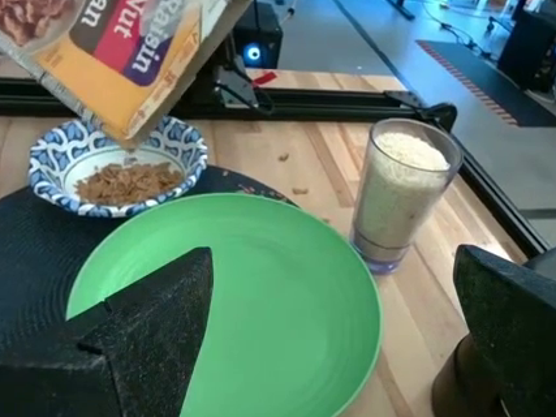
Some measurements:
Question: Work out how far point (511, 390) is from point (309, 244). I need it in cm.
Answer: About 35.4 centimetres.

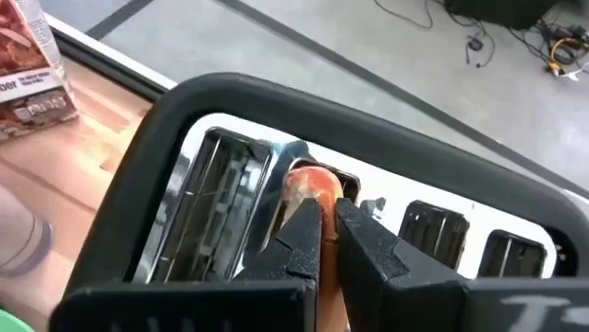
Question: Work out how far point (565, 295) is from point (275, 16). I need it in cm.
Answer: About 186.0 centimetres.

